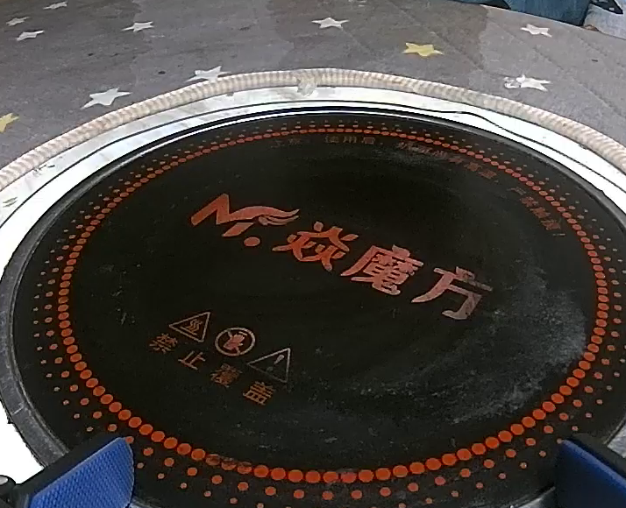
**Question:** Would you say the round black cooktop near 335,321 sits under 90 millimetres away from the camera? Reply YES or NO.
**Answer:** NO

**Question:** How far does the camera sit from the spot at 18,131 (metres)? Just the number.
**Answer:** 0.291

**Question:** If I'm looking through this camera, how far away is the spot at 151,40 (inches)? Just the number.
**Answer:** 15.4

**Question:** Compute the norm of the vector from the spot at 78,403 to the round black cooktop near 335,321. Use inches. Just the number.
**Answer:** 3.0

